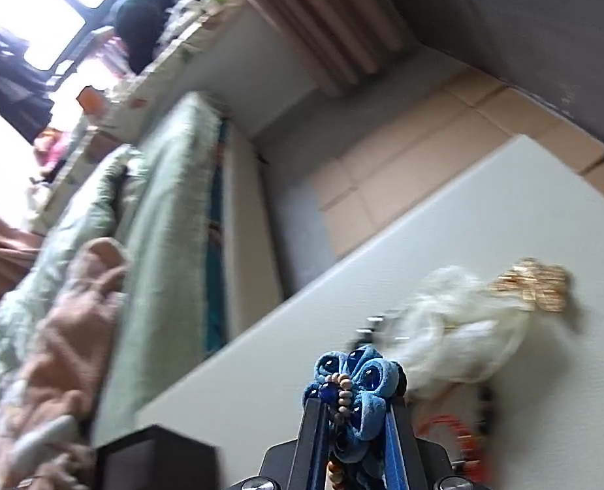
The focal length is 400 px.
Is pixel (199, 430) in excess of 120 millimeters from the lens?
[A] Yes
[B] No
A
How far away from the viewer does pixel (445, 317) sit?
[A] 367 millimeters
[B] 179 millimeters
B
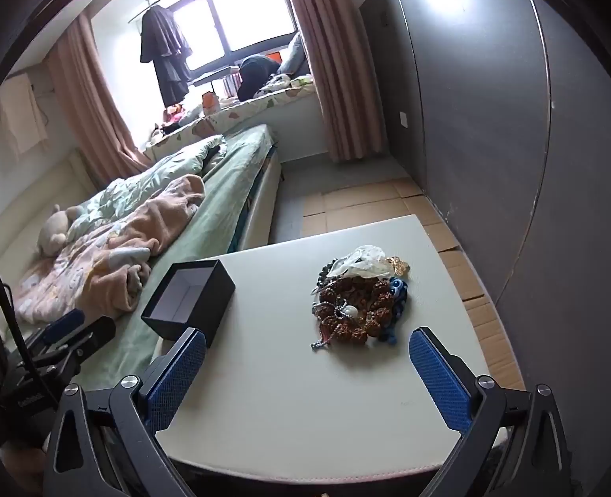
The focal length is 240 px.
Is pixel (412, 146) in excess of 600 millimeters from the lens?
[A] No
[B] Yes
B
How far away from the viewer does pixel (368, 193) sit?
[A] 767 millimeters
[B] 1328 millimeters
B
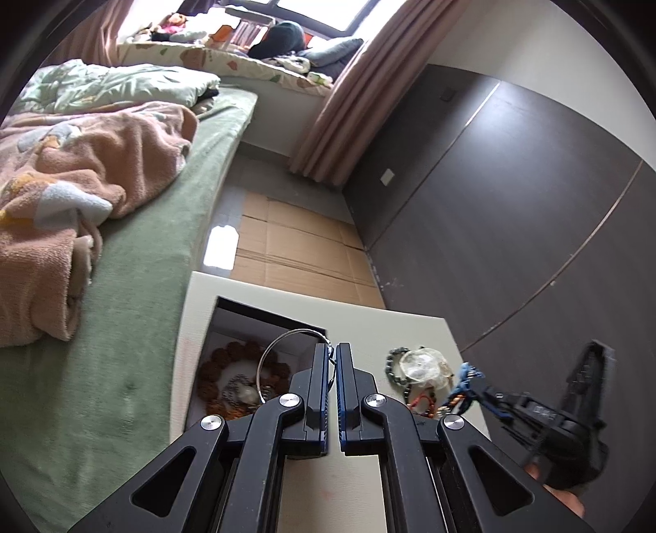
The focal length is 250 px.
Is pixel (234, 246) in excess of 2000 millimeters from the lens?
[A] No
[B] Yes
A
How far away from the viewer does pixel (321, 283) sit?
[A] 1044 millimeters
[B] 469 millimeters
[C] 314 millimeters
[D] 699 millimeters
A
